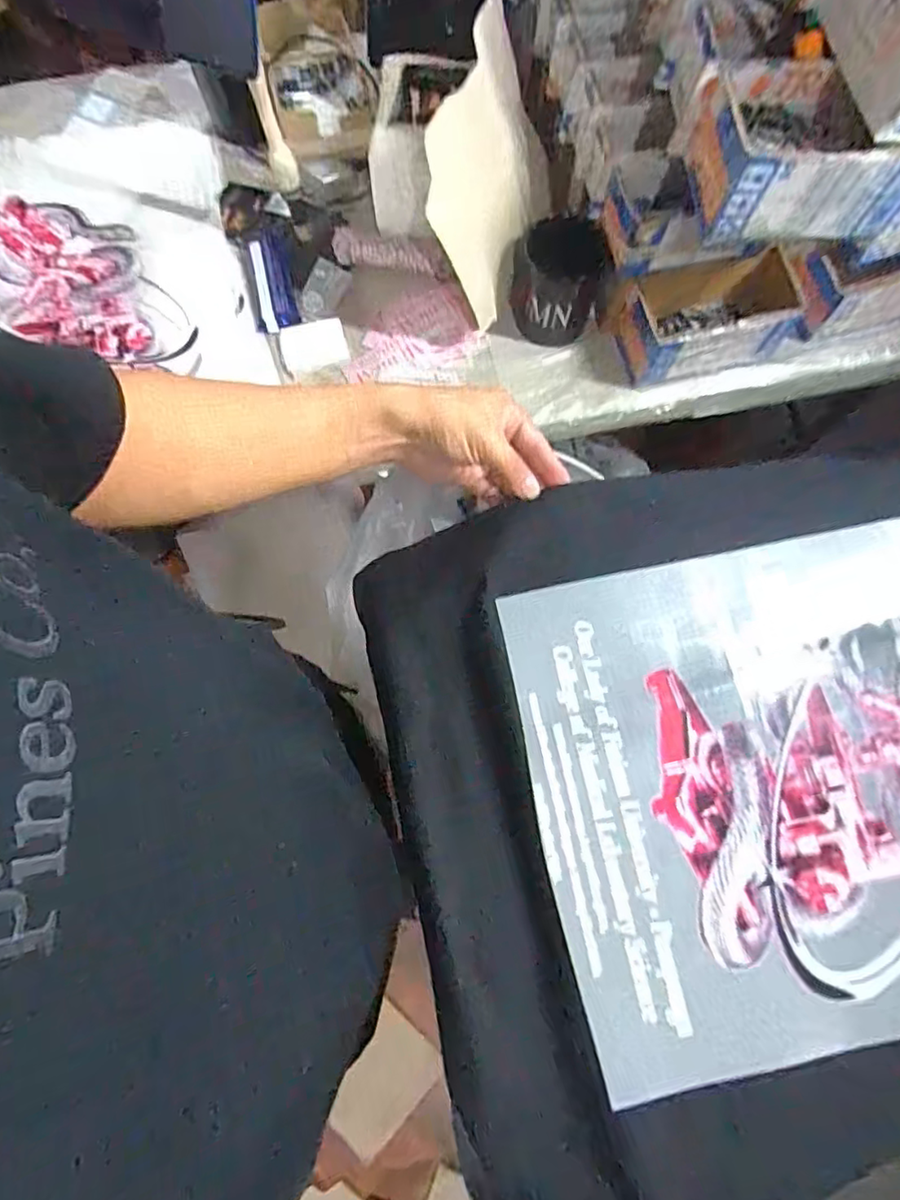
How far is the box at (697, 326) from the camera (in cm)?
62.9
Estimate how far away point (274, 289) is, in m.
0.654
